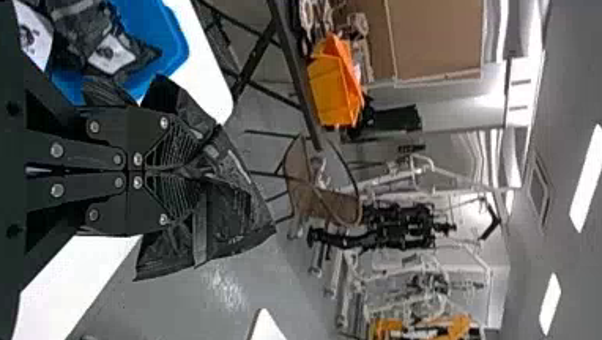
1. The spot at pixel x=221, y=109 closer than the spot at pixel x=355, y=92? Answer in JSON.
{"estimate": true}
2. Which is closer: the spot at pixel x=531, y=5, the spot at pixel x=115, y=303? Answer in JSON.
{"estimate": "spot at pixel x=115, y=303"}
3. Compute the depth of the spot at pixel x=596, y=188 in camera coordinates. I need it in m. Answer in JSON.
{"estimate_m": 3.25}
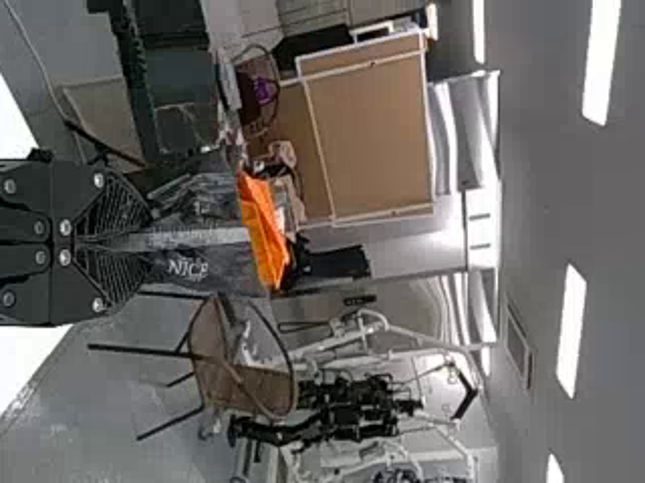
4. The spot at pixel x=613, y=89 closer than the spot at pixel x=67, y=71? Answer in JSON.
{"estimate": false}
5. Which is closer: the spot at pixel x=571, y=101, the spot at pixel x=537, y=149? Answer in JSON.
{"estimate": "spot at pixel x=571, y=101"}
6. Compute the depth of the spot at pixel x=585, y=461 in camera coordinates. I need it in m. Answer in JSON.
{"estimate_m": 3.92}
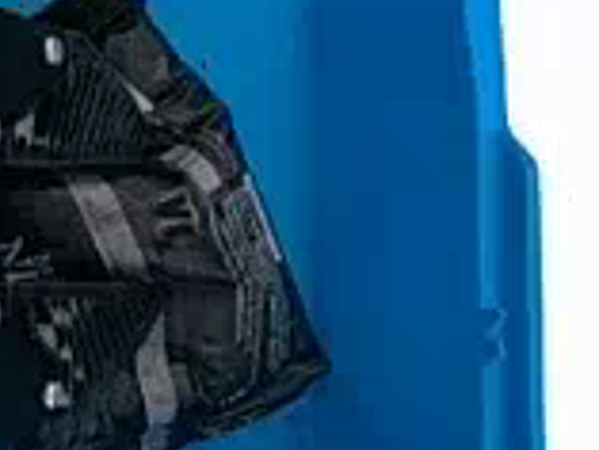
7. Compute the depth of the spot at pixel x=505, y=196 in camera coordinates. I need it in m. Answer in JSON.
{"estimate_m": 0.22}
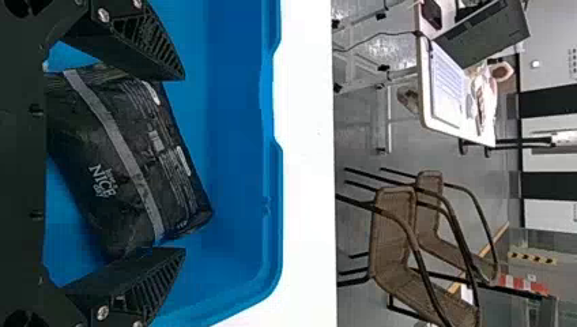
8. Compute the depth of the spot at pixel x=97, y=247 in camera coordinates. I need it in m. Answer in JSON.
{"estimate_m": 0.20}
